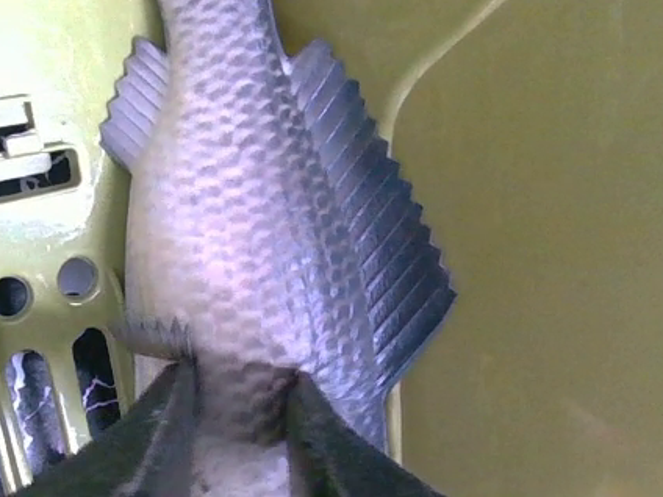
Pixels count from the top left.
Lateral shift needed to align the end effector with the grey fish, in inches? 0.4 right
